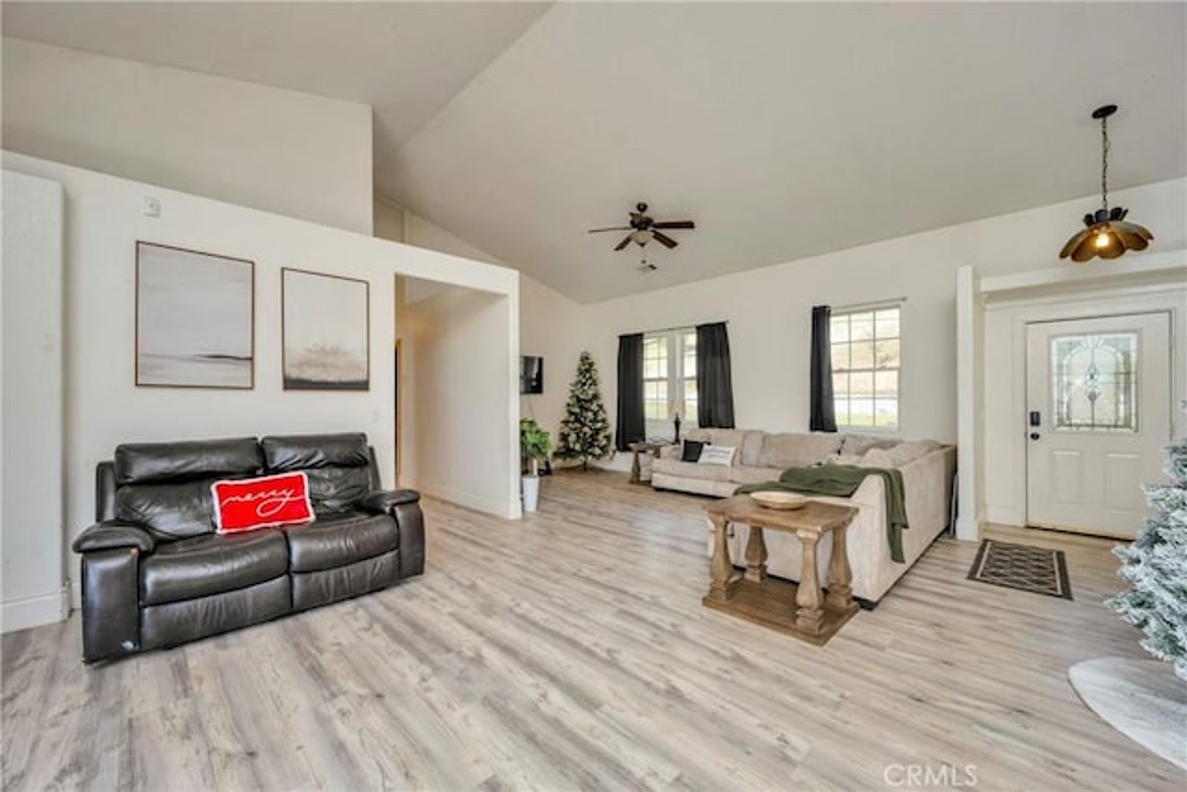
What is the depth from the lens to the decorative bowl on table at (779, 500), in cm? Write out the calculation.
Opposite edges: (749, 496), (809, 501)
Physical size parallel to the image plane ≈ 35.2 cm
Apparent size = sqrt((809 - 749)^2 + (501 - 496)^2) = 60 px
Focal length ≈ 480 px
Distance = focal length * physical size / apparent size = 480 * 35.2 / 60 = 281.6 cm
